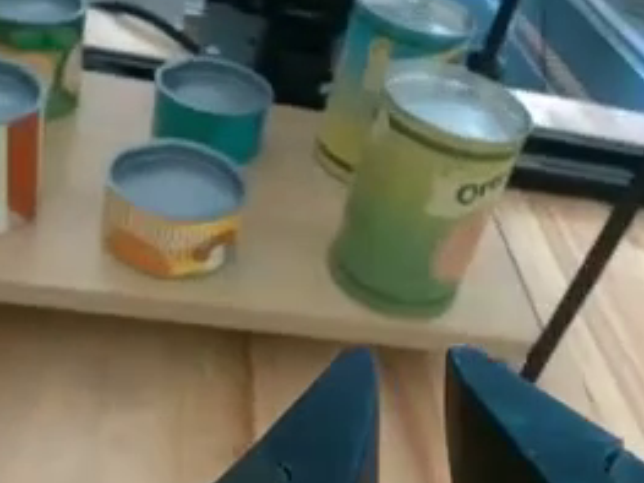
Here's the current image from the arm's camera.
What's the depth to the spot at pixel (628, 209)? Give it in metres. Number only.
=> 0.333
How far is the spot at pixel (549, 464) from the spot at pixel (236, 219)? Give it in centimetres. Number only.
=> 29.8
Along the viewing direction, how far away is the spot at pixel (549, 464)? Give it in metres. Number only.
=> 0.071
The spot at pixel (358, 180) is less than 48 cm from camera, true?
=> yes
